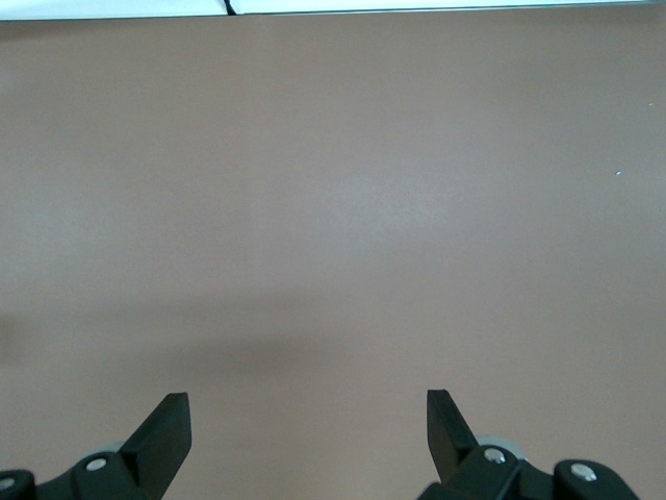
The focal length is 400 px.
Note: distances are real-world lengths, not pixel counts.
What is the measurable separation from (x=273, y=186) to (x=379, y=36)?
0.946 ft

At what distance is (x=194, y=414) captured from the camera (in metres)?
0.63

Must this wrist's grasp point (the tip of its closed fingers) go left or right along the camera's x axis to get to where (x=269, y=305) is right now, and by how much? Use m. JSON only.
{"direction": "left", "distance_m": 0.093}

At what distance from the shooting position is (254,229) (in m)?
0.63

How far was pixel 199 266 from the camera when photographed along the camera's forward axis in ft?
2.05

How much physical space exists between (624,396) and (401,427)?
366 millimetres

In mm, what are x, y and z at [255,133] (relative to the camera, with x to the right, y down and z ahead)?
(-125, -183, 626)

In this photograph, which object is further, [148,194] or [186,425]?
[148,194]

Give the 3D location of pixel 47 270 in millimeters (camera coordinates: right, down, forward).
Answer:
(-448, 29, 620)

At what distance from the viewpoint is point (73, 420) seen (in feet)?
2.04

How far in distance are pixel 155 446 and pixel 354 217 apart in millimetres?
529

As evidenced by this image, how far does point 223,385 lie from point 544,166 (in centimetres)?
61.4

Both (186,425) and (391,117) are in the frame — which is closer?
(186,425)

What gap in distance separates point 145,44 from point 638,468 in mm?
1032

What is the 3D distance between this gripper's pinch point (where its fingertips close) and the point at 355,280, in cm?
47.0

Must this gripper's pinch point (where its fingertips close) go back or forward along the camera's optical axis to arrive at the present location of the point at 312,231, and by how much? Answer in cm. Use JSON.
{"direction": "forward", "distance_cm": 46.5}

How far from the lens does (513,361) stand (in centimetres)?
63.9

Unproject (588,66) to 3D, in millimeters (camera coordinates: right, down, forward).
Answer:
(403, -295, 635)

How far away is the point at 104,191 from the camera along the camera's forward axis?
0.62 meters

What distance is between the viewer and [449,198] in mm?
633

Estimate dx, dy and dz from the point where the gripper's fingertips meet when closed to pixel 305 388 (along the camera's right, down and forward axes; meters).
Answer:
(-0.036, 0.154, 0.467)

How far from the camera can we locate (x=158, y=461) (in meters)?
0.12

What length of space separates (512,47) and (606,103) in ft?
0.57

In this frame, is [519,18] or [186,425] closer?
[186,425]

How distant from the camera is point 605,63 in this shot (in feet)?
2.09
